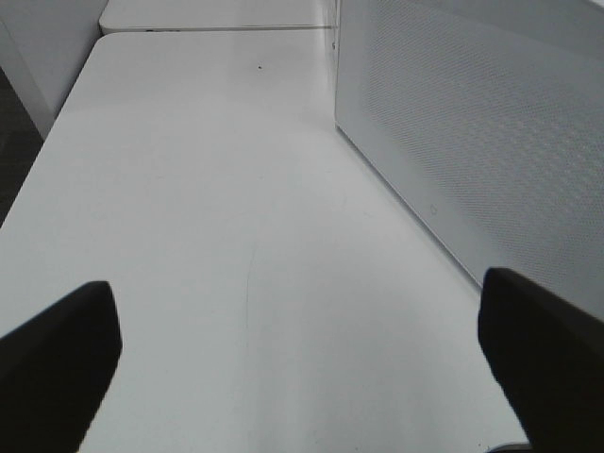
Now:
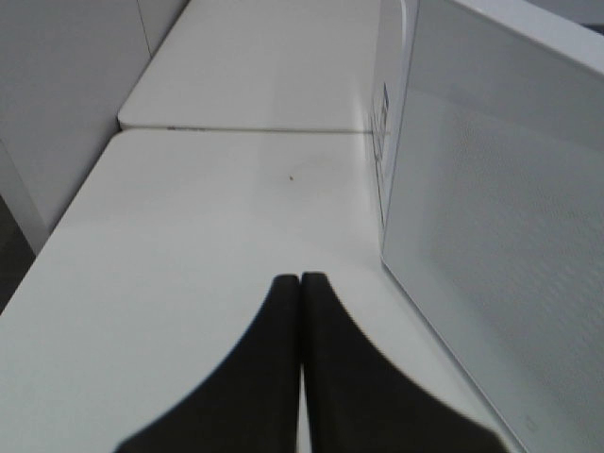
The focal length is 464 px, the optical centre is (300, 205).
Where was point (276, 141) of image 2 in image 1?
[246, 37]
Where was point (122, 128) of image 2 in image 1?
[104, 33]
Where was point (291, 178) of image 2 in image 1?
[259, 68]
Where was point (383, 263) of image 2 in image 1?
[337, 126]
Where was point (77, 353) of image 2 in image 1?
[97, 199]
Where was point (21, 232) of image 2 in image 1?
[29, 122]
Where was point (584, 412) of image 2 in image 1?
[462, 189]
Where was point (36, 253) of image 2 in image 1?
[44, 140]
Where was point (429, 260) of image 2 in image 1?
[367, 111]
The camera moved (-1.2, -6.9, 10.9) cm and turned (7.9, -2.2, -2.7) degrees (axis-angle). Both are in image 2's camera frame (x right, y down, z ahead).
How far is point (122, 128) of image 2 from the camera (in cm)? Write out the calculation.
Match in image 1: (104, 33)
Lens distortion: small
Corrected for the turn = (104, 33) rotated by (-7.9, 2.2, 2.7) degrees = (138, 97)
Parallax in y = 97 - 128 = -31 px
Pixels from centre = 97 - 205 = -108 px
Depth = (focal length * move down - pixels from centre * move ahead) / parallax = (464 * (-6.9) - (-108) * 10.9) / (-31) = (-3201.6 - (-1177.2)) / (-31) = -2024.4 / (-31) = 65.3 cm
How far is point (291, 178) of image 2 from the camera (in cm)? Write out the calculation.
Match in image 1: (259, 68)
Lens distortion: small
Corrected for the turn = (259, 68) rotated by (-7.9, 2.2, 2.7) degrees = (283, 134)
Parallax in y = 134 - 178 = -44 px
Pixels from centre = 134 - 205 = -71 px
Depth = (focal length * move down - pixels from centre * move ahead) / parallax = (464 * (-6.9) - (-71) * 10.9) / (-44) = (-3201.6 - (-773.9)) / (-44) = -2427.7 / (-44) = 55.2 cm
